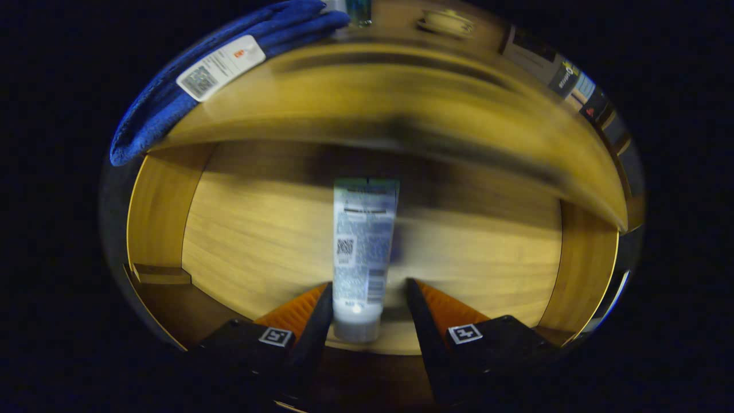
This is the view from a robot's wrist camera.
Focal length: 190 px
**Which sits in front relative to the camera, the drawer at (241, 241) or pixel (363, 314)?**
pixel (363, 314)

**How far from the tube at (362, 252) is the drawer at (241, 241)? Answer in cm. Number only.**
12.5

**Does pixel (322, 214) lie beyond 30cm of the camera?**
No

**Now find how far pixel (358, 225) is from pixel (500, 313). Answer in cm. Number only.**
18.5

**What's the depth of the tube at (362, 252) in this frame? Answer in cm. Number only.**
11.9

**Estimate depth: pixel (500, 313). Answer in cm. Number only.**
13.6

